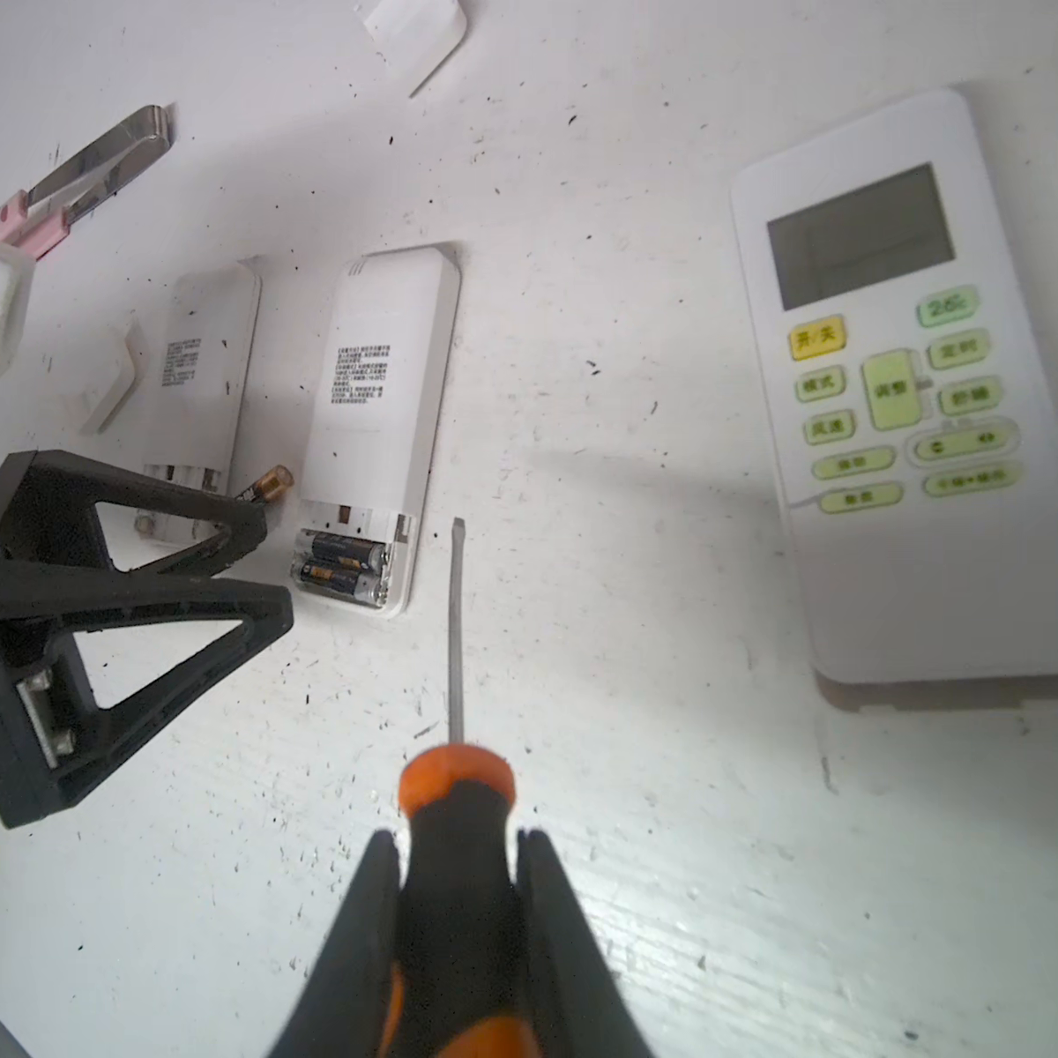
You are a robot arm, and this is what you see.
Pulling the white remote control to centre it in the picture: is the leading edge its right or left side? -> left
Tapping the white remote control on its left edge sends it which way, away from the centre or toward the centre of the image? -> away from the centre
